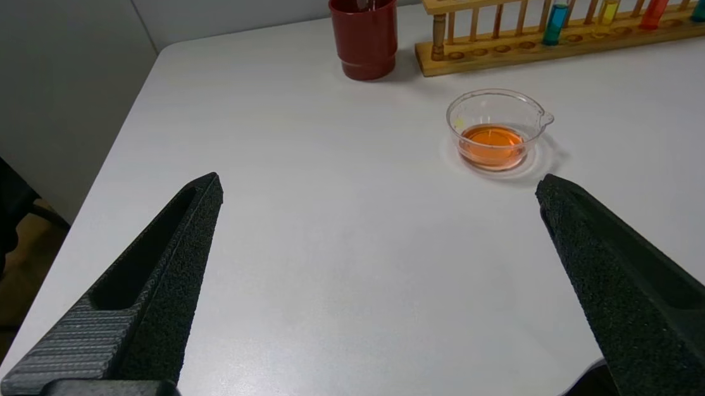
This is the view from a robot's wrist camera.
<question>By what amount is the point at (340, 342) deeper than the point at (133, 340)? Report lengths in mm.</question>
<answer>222 mm</answer>
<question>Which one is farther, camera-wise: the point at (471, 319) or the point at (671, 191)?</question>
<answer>the point at (671, 191)</answer>
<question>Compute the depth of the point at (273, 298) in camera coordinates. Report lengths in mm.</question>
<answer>324 mm</answer>
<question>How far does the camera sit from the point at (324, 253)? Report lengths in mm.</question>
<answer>346 mm</answer>
